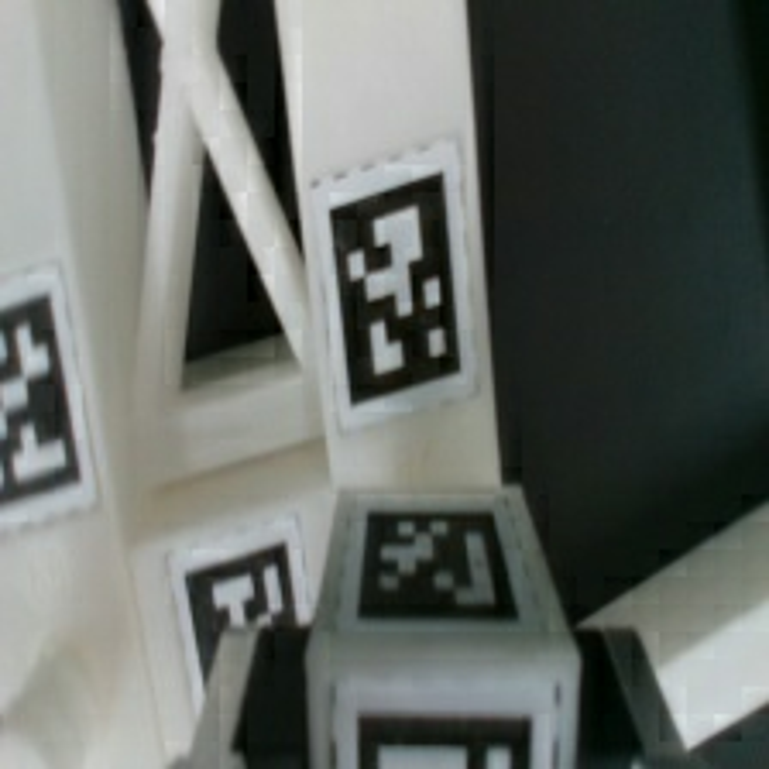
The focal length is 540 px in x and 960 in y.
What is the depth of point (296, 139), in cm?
8.7
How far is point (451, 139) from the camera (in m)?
0.086
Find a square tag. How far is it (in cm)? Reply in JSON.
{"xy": [389, 235], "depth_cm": 8.8}
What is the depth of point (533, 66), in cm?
18.0
